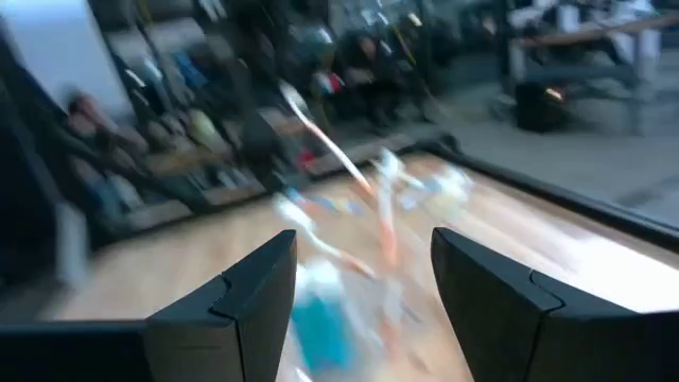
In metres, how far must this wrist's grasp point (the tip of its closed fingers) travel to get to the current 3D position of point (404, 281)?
0.304

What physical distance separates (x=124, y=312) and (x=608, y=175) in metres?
2.652

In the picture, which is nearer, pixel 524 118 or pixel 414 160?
pixel 414 160

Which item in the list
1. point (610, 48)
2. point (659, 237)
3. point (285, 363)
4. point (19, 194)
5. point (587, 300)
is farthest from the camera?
point (610, 48)

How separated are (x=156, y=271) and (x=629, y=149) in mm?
3081

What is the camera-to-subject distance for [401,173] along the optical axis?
719mm

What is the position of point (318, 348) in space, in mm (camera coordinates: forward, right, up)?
(291, -15, -134)

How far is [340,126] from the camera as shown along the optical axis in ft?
12.957

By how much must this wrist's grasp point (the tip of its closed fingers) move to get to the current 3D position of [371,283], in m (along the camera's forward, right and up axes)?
(0.294, 0.030, -0.091)

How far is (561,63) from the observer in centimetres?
313.7

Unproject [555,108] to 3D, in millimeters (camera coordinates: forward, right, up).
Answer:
(3039, 1937, 715)

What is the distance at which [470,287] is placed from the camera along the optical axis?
0.087 m

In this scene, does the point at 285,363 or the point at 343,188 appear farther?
the point at 343,188

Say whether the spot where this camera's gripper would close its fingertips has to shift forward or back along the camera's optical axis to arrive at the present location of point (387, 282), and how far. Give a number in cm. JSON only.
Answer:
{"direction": "forward", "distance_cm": 28.9}

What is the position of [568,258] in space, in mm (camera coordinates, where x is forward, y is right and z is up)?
(361, 244, -73)

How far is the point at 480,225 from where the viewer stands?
0.462 metres

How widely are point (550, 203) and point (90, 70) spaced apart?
11.805 ft

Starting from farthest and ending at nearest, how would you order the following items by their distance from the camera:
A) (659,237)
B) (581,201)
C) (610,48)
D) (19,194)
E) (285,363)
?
1. (610,48)
2. (19,194)
3. (581,201)
4. (659,237)
5. (285,363)

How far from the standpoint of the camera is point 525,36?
3304 millimetres

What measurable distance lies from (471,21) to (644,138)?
7.977 ft

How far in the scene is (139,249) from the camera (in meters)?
0.678

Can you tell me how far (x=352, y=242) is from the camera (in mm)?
505

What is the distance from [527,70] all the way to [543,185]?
336.7cm

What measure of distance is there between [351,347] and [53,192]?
651 millimetres

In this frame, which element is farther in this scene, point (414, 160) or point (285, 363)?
point (414, 160)

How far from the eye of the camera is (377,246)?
1.563 feet

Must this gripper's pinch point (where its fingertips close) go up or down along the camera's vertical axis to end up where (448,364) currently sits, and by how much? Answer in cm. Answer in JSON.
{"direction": "down", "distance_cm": 12.4}
